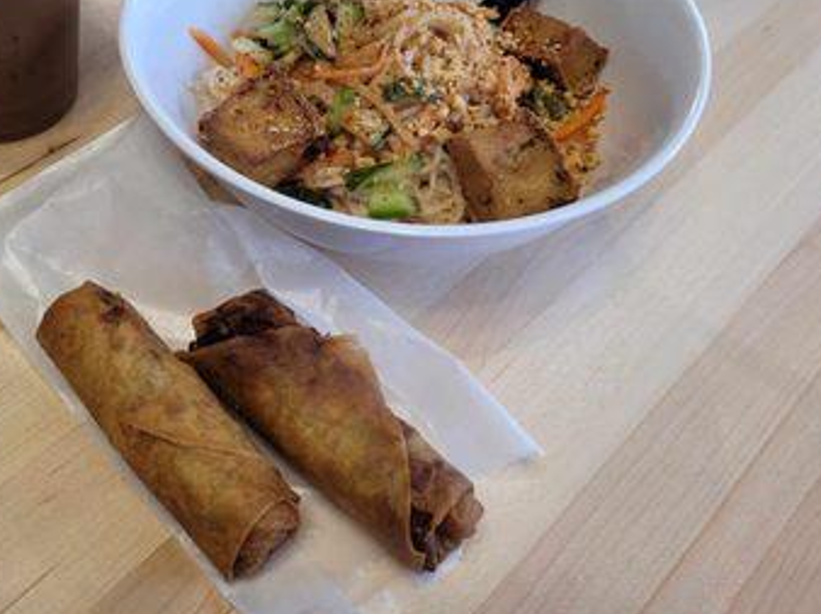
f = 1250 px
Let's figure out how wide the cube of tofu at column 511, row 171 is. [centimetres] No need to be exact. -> I'd say 4 centimetres.
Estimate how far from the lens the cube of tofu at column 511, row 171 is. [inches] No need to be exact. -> 16 inches.
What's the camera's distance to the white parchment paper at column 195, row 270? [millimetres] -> The white parchment paper at column 195, row 270 sits about 400 millimetres away.
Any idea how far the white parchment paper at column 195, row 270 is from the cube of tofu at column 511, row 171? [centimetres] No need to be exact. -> Best guess: 10 centimetres.
